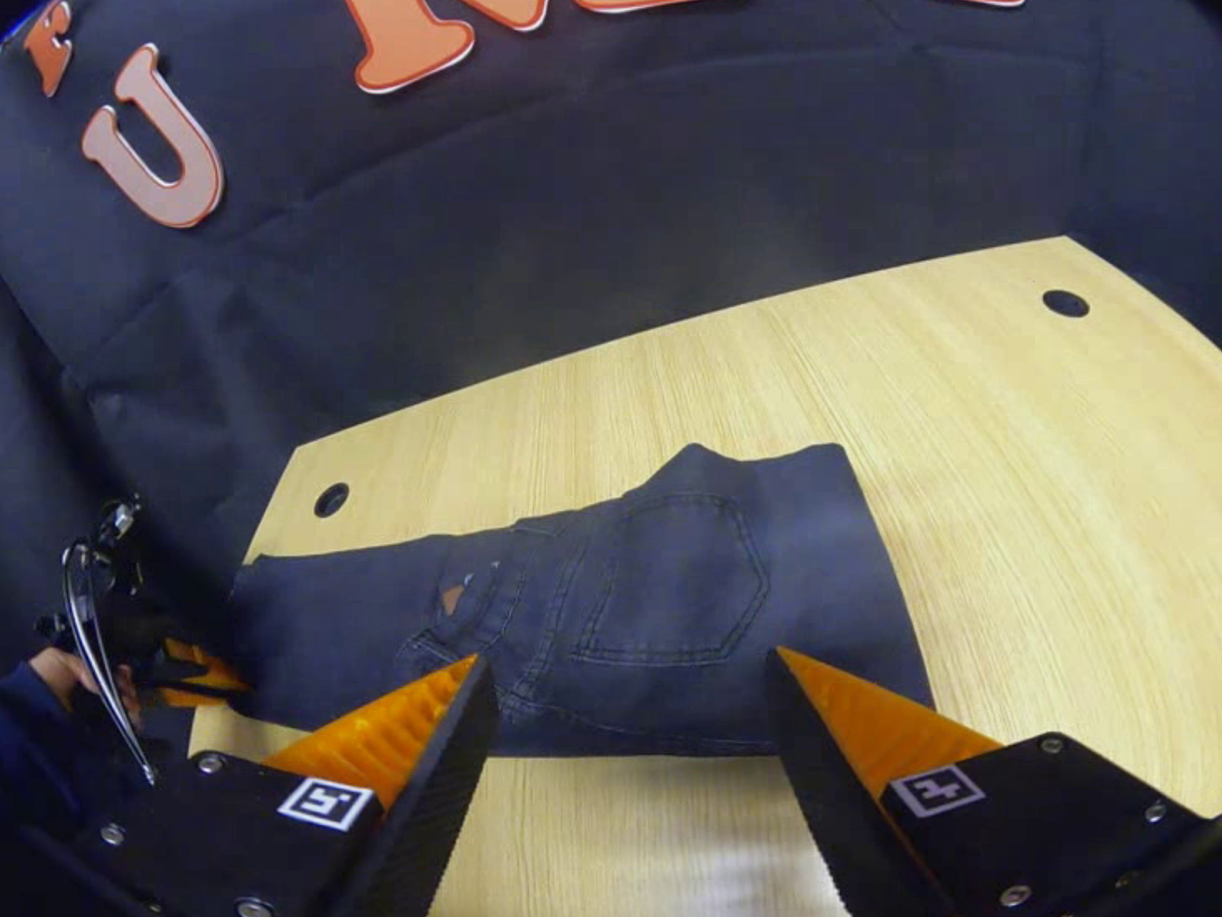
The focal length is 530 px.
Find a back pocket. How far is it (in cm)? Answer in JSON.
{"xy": [670, 590], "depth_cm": 28.3}
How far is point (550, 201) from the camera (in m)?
0.451
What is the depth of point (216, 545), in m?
0.782
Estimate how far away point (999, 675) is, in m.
0.213
